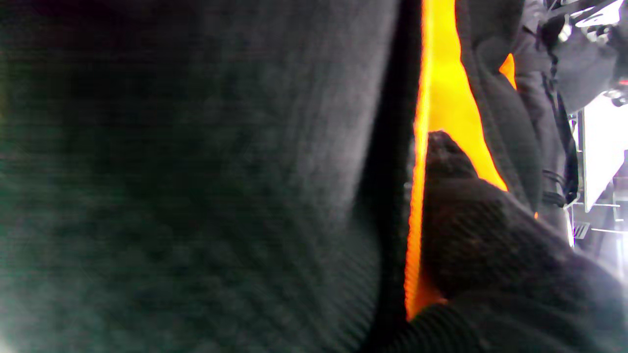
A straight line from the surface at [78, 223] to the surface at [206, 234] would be 2 cm long.
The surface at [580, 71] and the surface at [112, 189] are 31 cm apart.
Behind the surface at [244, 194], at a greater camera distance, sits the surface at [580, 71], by 16 cm.
